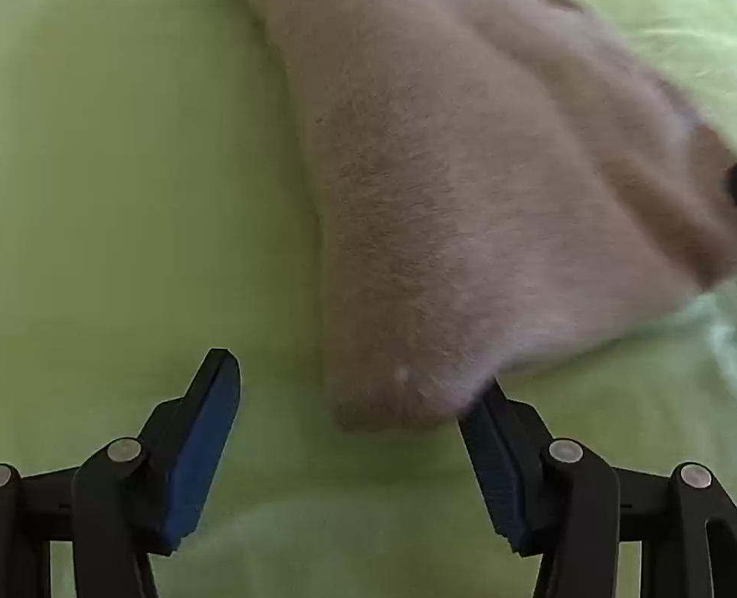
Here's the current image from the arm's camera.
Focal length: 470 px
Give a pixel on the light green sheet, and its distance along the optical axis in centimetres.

[14, 200], 15.3cm

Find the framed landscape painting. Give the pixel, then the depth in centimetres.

framed landscape painting not visible

